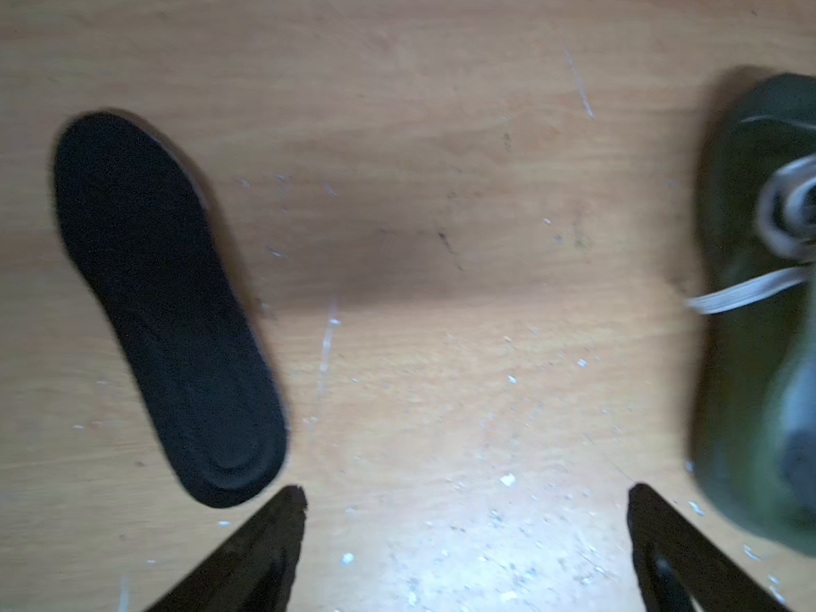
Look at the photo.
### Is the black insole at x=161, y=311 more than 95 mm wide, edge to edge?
nope

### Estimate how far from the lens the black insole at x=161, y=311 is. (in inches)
8.1 in

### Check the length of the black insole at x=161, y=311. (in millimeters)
238 mm

